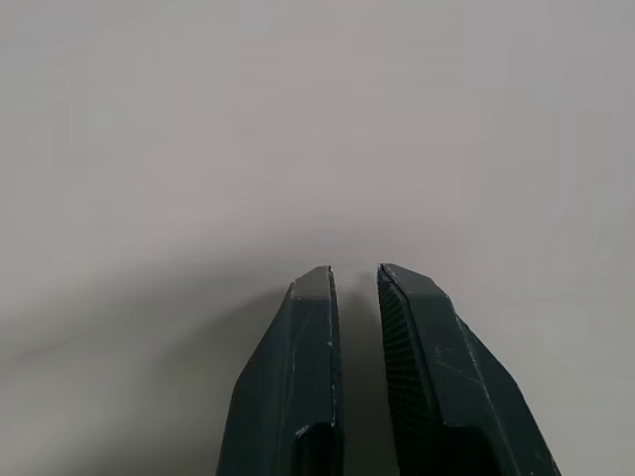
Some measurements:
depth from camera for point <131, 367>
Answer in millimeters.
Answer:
92 mm
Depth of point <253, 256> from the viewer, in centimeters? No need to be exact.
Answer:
11 cm
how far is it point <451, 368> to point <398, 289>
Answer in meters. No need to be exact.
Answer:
0.02 m
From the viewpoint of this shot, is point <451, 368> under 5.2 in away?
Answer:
Yep
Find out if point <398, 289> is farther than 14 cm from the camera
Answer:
Nope
